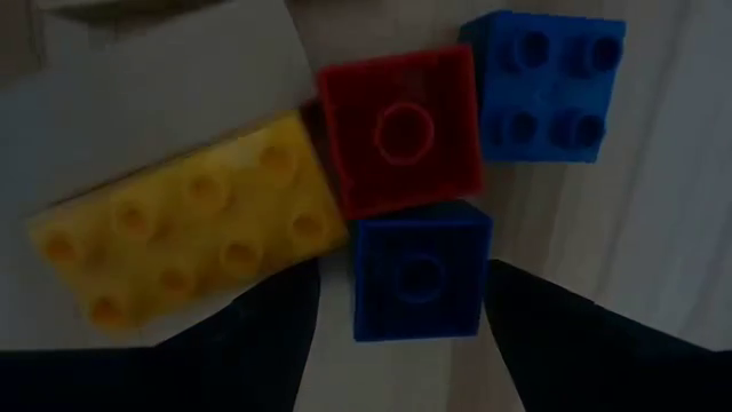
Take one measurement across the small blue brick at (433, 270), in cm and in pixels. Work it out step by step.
True span: about 3.2 cm
Opposite edges: (354, 272), (485, 270)
Span in the image = sqrt((485 - 354)^2 + (272 - 270)^2) = 131 px
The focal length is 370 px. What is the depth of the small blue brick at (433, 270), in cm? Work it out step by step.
Depth = focal length * true span / span in the image = 370 * 3.2 / 131 = 9.0 cm
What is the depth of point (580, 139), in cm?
8.8
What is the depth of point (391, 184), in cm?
8.1
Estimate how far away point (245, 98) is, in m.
0.08
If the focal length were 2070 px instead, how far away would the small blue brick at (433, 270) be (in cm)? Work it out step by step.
Depth = focal length * true span / span in the image = 2070 * 3.2 / 131 = 50.6 cm
